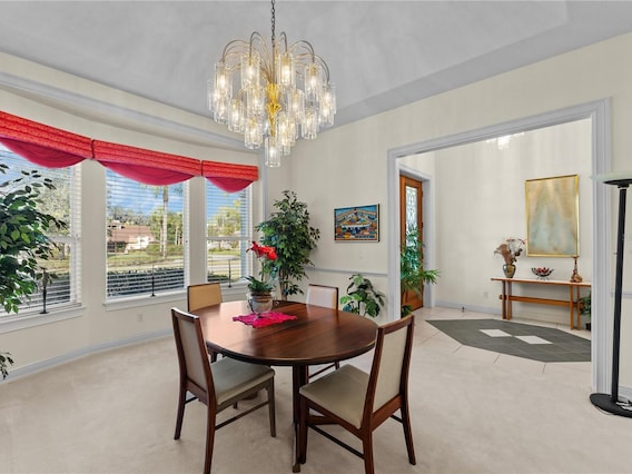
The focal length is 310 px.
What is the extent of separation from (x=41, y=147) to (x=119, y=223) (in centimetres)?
113

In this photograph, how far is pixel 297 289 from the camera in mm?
4774

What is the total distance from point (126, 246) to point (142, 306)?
2.62 ft

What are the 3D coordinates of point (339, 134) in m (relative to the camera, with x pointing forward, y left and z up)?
(4.60, -0.34, 1.51)

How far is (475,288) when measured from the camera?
18.9ft

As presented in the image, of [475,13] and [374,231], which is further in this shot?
[374,231]

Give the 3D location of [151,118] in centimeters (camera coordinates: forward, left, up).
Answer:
(372, 200, 144)

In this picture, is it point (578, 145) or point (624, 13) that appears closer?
point (624, 13)

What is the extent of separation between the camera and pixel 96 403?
7.98 ft

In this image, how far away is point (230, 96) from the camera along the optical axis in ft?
7.96

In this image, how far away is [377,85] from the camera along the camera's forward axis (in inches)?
142

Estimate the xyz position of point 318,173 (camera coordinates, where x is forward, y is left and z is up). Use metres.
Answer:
(4.87, -0.03, 1.00)

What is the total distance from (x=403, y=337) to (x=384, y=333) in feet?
0.78

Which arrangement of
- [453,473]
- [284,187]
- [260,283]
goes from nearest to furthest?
[453,473]
[260,283]
[284,187]

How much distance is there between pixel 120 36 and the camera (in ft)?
9.31

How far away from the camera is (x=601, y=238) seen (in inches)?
106

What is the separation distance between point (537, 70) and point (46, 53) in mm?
4587

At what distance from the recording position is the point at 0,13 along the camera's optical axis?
236 cm

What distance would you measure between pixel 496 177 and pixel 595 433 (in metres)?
4.38

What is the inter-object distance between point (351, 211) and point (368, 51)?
6.50 feet

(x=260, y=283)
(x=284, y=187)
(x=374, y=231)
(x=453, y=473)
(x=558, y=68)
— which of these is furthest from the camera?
(x=284, y=187)

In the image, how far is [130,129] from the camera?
12.5 ft

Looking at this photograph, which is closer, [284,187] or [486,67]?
[486,67]
